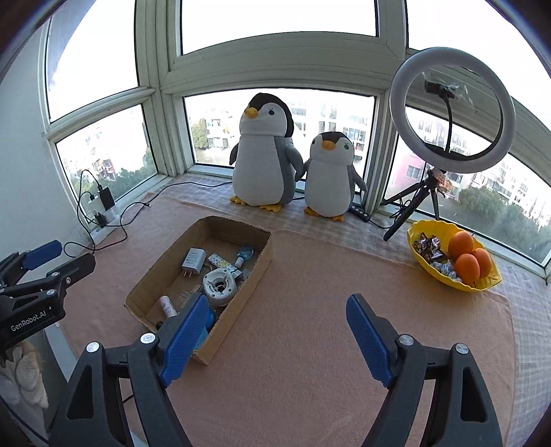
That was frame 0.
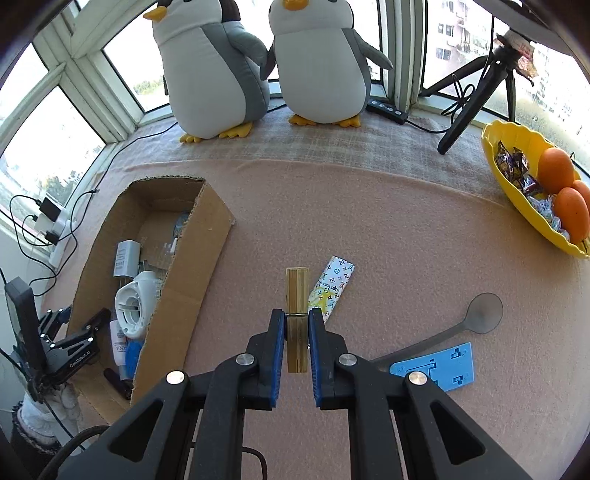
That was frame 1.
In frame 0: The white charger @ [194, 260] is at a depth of 39.6 cm.
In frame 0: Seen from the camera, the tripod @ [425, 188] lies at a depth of 38.3 cm.
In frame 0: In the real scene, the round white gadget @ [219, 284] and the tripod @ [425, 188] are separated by 47.3 cm, point to point.
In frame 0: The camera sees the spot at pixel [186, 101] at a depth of 60.9 cm.
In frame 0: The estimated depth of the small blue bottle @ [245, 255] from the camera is 41.6 cm.
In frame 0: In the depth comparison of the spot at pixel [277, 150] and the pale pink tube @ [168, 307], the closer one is the pale pink tube @ [168, 307].
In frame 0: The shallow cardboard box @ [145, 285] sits 32.5 cm from the camera.
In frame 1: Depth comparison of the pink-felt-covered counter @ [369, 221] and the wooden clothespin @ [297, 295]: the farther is the pink-felt-covered counter.
